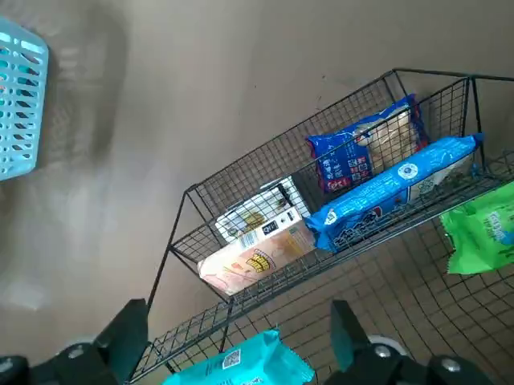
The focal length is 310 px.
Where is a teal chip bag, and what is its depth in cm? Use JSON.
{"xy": [261, 360], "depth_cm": 23.2}
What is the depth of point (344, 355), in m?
0.11
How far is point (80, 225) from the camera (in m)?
0.63
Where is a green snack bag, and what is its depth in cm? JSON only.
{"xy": [479, 226], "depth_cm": 19.6}
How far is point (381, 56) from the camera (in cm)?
53.5
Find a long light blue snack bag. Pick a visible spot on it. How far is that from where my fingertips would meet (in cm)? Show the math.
Where the fingertips would meet: at (241, 302), depth ~ 15.6 cm
Long light blue snack bag: at (359, 208), depth ~ 38.3 cm
Forward = object depth - fingertip depth = 38.3 - 15.6 = 22.7 cm
Right of the fingertips ~ 13.3 cm
Down from the fingertips ~ -3.6 cm
Distance = sqrt(forward**2 + right**2 + down**2) = sqrt(22.7**2 + 13.3**2 + (-3.6)**2) = 26.6 cm
